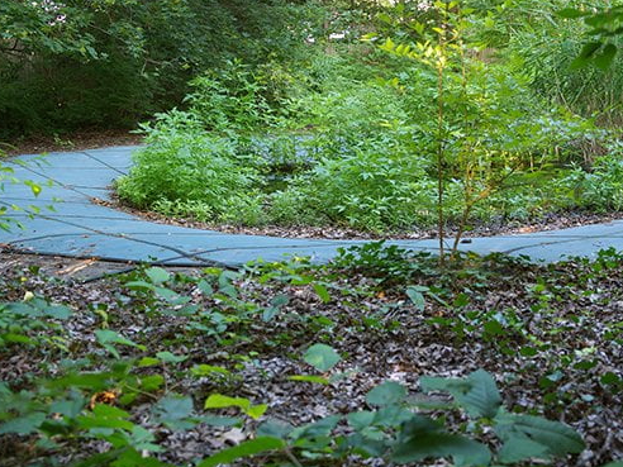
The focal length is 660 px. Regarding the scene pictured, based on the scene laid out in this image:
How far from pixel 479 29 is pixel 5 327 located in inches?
95.7

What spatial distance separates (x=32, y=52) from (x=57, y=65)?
989 mm

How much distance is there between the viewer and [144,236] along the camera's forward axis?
4.09 metres

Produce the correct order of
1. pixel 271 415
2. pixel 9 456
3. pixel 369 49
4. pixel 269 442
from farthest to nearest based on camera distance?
pixel 369 49
pixel 271 415
pixel 9 456
pixel 269 442

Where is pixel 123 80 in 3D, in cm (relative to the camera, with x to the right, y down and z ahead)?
(-303, -250, 1081)

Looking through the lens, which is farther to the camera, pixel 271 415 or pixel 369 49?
pixel 369 49

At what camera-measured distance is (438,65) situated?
2.94 meters

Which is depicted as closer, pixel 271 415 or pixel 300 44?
pixel 271 415

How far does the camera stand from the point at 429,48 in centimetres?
294

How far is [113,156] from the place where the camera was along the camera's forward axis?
27.7 ft

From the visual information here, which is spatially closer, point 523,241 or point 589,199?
point 523,241

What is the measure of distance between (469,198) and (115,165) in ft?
18.1

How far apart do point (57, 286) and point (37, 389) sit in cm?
142

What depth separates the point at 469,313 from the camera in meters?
2.44

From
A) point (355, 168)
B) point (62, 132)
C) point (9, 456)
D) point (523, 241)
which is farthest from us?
point (62, 132)

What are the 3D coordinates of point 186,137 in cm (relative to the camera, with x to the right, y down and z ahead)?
(-109, -86, 588)

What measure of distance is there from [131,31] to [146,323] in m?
7.67

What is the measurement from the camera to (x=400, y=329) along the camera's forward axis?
7.90ft

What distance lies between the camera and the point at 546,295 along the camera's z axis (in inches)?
104

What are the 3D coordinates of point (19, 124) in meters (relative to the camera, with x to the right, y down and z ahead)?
(-4.35, -1.65, 10.19)

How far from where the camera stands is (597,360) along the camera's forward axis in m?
1.96

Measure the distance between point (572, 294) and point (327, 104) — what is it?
15.5ft

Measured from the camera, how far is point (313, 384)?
197 centimetres
